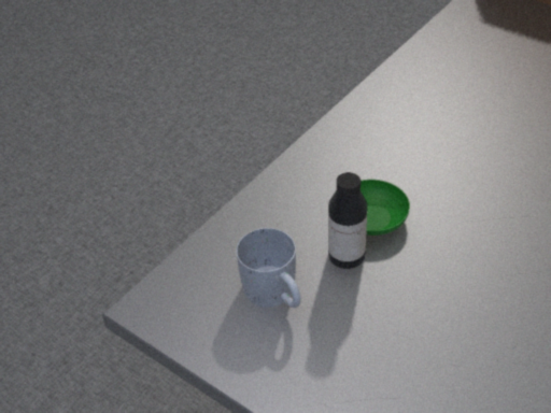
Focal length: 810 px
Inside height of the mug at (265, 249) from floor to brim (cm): 6.8 centimetres
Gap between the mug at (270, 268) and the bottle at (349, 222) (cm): 5.5 centimetres
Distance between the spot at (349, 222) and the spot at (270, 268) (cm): 13.1 centimetres
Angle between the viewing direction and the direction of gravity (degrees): 46 degrees
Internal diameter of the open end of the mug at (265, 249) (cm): 7.1 centimetres
